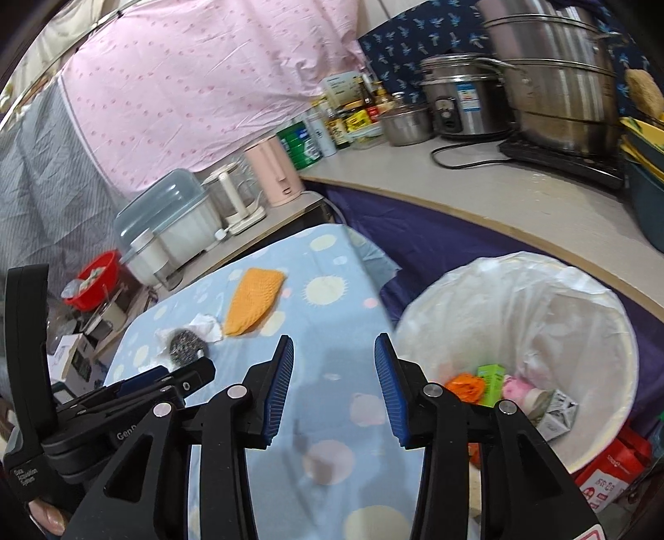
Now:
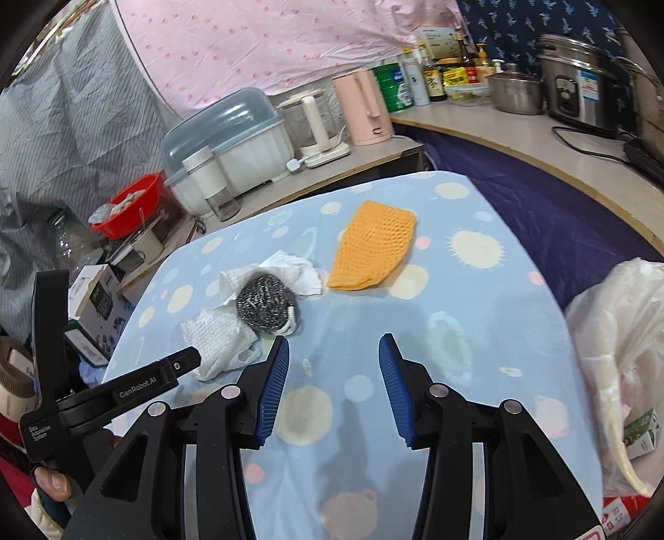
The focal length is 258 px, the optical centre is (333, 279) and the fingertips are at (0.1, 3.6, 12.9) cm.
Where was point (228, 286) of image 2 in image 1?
[161, 341]
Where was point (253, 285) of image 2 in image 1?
[176, 338]
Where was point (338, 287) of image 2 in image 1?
[229, 334]
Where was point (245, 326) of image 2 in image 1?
[175, 366]
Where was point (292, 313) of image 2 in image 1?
[201, 354]
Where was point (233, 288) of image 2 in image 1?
[164, 341]
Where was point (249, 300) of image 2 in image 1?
[174, 349]
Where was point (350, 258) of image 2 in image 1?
[235, 313]
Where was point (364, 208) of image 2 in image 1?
[248, 274]
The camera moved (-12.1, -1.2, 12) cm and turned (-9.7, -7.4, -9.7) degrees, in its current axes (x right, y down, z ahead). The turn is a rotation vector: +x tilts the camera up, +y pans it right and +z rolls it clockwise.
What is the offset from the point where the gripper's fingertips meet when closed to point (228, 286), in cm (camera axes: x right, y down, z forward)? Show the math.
Match in image 1: (161, 341)
Lens distortion: too large to triangulate
Depth ~ 22.9 cm
Right of the camera ~ -10.0 cm
Down from the camera ~ 0.7 cm
From the fingertips = (right, down, depth) - fingertips = (-10.0, 0.7, 22.9) - (0.1, 3.6, 12.9) = (-10.1, -2.9, 10.0) cm
Would the fingertips close on that exact spot? no
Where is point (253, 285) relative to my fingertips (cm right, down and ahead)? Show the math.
Match in image 1: (176, 338)
Lens distortion: too large to triangulate
Depth ~ 24.8 cm
Right of the camera ~ -8.0 cm
Down from the camera ~ 0.6 cm
From the fingertips = (right, down, depth) - fingertips = (-8.0, 0.6, 24.8) - (0.1, 3.6, 12.9) = (-8.1, -3.0, 11.9) cm
Would the fingertips close on that exact spot? no
